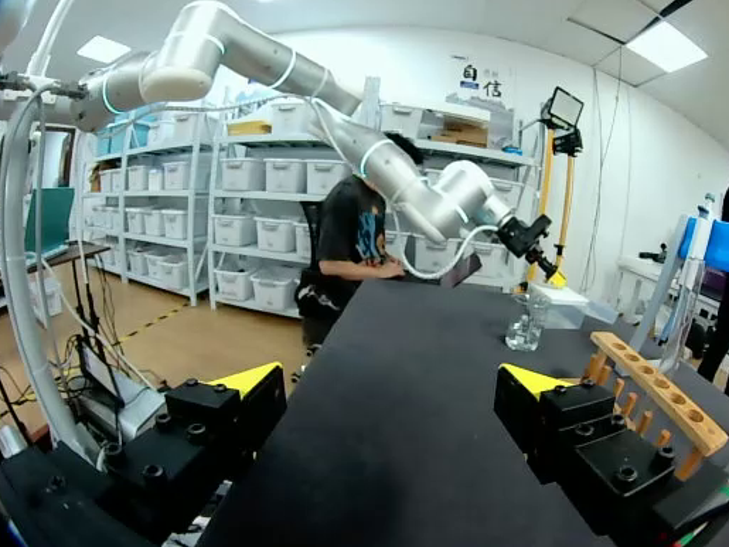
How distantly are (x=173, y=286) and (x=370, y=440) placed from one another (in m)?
2.655

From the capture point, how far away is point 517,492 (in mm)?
171

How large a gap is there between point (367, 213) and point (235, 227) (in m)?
1.249

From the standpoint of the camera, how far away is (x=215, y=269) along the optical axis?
2180 mm

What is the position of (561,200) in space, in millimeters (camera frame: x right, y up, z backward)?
(1644, 609, -2066)

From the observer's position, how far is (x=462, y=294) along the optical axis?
729 mm

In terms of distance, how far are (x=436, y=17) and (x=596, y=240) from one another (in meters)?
2.431

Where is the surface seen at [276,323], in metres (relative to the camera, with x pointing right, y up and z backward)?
(-0.671, -0.382, -2.192)

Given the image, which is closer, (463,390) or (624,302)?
(463,390)

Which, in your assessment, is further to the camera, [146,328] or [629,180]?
[629,180]

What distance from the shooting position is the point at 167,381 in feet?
4.200

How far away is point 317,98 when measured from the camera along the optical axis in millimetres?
590

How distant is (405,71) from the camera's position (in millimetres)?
2084

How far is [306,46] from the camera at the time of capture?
2.153 m

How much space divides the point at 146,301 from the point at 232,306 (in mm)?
883

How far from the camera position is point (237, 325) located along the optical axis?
2073 mm

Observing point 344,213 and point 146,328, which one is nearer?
point 344,213
